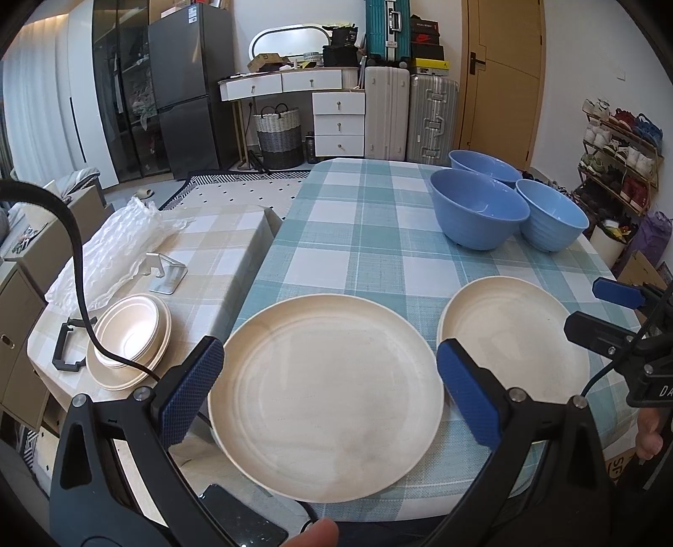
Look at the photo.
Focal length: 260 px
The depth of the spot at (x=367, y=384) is twenty-six centimetres.
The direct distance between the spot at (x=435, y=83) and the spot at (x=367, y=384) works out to two hundred thirty-two centimetres.
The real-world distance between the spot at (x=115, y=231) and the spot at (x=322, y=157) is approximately two hundred eleven centimetres.
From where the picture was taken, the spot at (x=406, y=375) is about twenty-five centimetres away.
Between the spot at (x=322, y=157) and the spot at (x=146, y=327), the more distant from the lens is the spot at (x=322, y=157).
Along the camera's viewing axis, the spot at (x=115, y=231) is fifty-four centimetres out.
